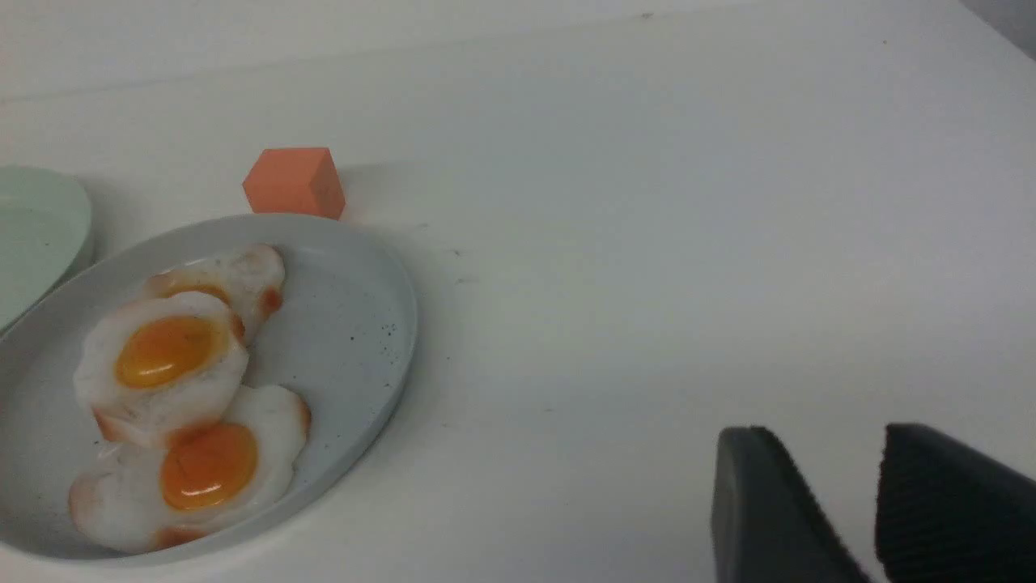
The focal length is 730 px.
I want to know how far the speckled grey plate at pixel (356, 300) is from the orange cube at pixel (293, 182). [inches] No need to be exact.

About 3 in.

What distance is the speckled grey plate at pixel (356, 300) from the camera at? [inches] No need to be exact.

About 14 in.

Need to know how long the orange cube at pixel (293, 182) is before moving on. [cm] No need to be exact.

About 5 cm.

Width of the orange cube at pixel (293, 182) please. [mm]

About 34 mm.

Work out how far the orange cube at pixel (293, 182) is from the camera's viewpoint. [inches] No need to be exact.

About 14 in.

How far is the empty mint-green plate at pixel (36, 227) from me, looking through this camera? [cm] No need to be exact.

About 41 cm.

